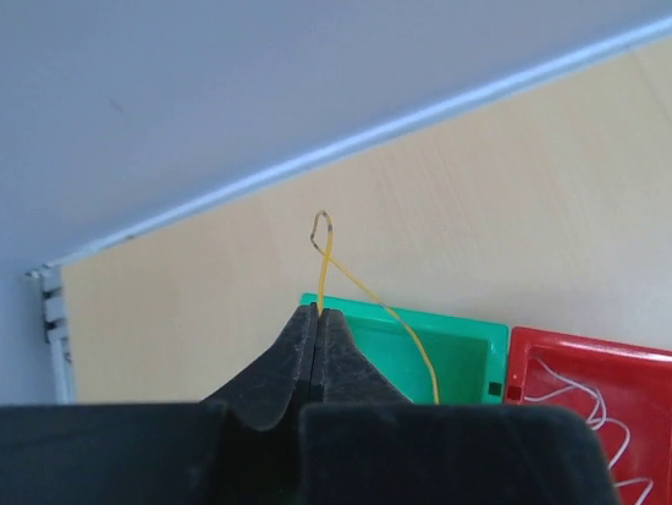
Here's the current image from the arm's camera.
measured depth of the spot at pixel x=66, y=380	41.3 cm.
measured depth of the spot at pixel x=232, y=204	40.3 cm.
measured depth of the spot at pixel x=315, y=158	39.5 cm.
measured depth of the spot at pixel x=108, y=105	28.1 cm.
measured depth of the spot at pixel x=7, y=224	36.7 cm.
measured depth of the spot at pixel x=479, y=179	36.1 cm.
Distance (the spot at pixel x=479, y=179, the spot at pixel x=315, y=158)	13.1 cm.
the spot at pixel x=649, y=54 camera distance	35.6 cm.
